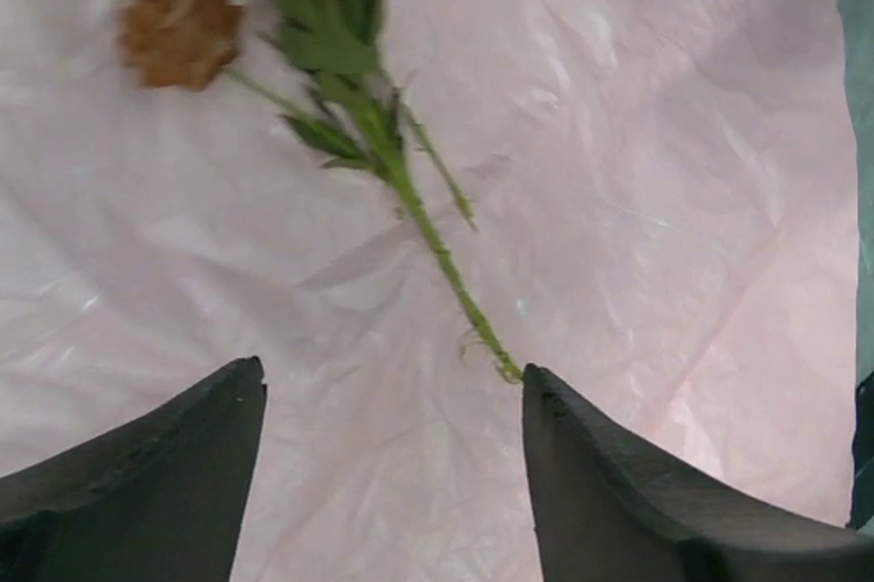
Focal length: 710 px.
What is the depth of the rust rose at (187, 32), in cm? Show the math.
True size ≈ 4.2 cm
Edges: (122, 28), (237, 36)
Size in pixels = √((237 − 122)² + (36 − 28)²) = 115 px
Distance from the camera = focal length × true size ÷ size in pixels = 710 × 4.2 ÷ 115 = 25.9 cm
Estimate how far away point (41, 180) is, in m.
0.275
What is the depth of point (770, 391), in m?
0.491
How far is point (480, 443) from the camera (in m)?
0.391
